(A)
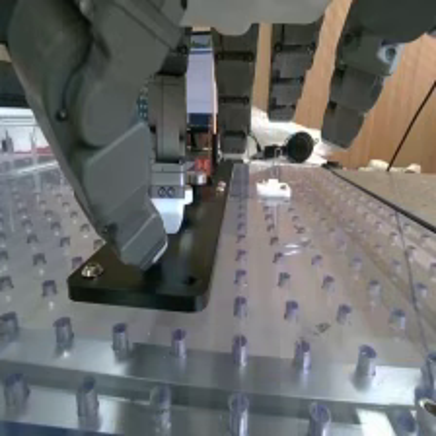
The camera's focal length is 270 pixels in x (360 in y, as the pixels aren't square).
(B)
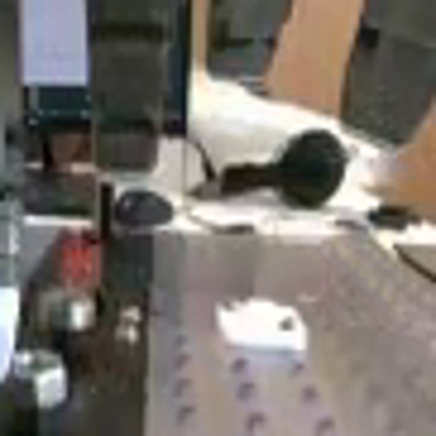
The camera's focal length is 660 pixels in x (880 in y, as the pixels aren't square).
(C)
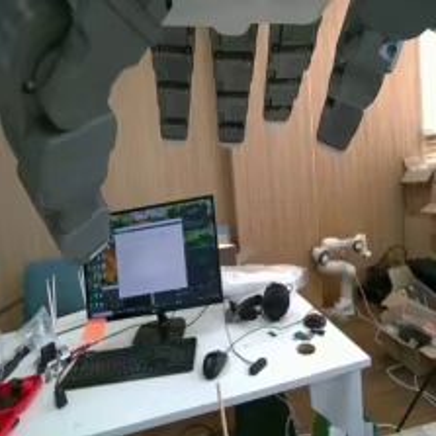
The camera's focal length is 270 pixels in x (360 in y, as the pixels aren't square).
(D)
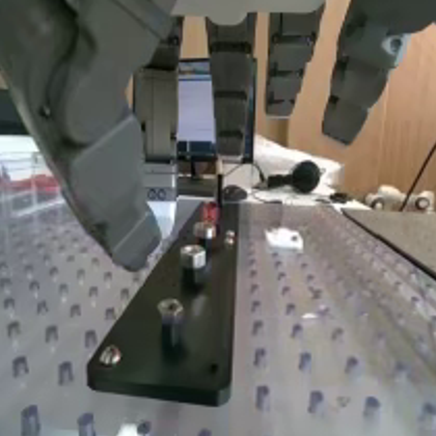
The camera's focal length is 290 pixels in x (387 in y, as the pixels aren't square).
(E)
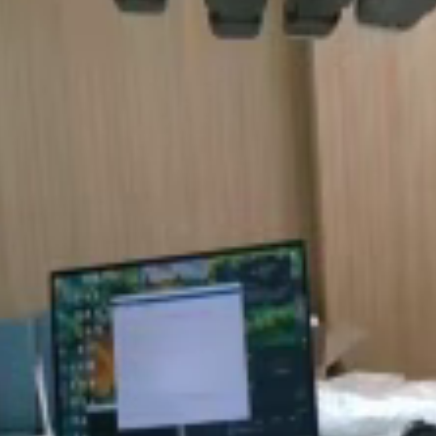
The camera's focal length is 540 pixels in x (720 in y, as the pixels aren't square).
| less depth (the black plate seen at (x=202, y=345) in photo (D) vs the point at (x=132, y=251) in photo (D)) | the point at (x=132, y=251) in photo (D) |
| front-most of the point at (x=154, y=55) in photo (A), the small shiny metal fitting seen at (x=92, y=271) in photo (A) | the point at (x=154, y=55) in photo (A) |
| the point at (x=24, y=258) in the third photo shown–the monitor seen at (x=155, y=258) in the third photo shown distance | 91.6 inches |
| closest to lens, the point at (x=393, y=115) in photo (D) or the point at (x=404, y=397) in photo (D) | the point at (x=404, y=397) in photo (D) |
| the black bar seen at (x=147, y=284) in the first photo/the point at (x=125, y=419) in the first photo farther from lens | the black bar seen at (x=147, y=284) in the first photo |
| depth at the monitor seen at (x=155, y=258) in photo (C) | 42.1 inches |
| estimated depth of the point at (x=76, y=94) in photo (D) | 2.5 inches |
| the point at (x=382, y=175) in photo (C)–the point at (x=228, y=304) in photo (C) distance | 100.4 inches |
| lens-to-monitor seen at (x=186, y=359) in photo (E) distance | 43.3 inches |
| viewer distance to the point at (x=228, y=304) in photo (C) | 49.1 inches |
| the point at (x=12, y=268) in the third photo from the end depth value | 104.5 inches |
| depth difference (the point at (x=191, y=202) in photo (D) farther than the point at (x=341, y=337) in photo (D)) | 13.6 inches |
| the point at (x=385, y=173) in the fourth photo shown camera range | 107.8 inches |
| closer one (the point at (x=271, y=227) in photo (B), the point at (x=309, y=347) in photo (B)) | the point at (x=309, y=347) in photo (B) |
